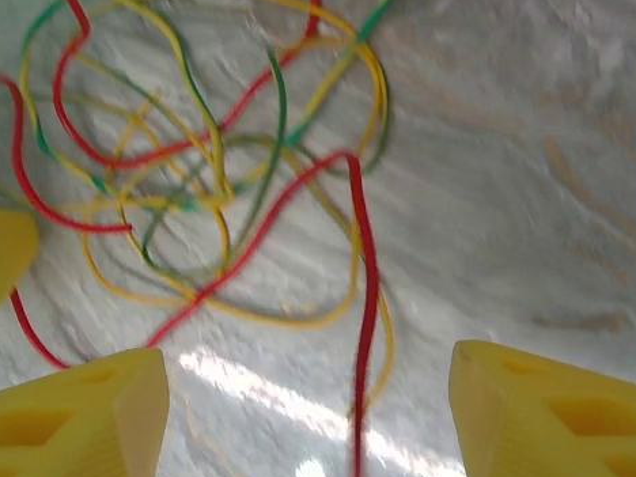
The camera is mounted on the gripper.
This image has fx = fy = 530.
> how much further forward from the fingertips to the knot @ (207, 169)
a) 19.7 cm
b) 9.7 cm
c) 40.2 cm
b) 9.7 cm
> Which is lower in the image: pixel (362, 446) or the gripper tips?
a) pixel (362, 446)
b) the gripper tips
a) pixel (362, 446)
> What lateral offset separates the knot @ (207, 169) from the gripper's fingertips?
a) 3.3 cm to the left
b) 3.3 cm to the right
a) 3.3 cm to the left
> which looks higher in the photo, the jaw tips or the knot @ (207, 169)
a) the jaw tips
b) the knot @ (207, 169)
b) the knot @ (207, 169)
